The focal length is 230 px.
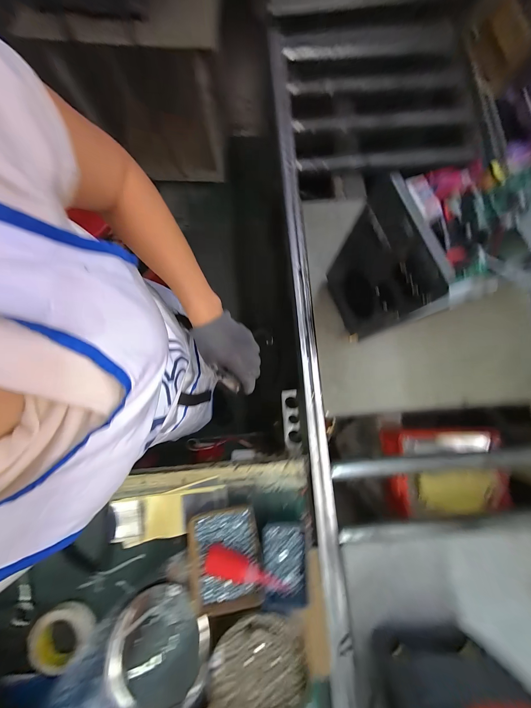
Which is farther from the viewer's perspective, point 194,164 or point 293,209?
point 194,164

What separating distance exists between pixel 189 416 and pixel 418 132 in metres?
1.147

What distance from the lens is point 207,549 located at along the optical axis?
19.86 inches

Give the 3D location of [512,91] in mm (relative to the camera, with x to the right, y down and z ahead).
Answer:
(811, -859, 770)

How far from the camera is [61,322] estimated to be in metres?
0.139

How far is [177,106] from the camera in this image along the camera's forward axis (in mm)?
1069

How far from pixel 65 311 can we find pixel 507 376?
825 millimetres

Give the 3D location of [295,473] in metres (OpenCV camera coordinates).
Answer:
(0.071, 0.280, 0.550)

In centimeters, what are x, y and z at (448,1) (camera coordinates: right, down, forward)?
(66.3, -127.8, 85.2)

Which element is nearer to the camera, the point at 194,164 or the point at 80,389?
the point at 80,389

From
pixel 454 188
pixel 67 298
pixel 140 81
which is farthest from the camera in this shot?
pixel 140 81

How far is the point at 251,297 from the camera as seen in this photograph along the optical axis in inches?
63.14

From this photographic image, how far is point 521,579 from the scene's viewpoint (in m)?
0.509

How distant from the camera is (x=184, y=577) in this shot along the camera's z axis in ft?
1.643

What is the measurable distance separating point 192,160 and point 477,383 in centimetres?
166.3

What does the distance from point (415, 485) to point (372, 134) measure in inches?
45.82

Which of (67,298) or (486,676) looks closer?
(67,298)

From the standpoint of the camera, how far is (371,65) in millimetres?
810

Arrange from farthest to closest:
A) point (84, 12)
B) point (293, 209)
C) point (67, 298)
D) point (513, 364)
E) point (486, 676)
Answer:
point (84, 12), point (293, 209), point (513, 364), point (486, 676), point (67, 298)

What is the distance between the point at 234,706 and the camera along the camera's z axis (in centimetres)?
44.9

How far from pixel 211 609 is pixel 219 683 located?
131 mm

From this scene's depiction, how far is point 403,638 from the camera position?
1.571 ft

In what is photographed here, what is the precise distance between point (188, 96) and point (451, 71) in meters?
0.993
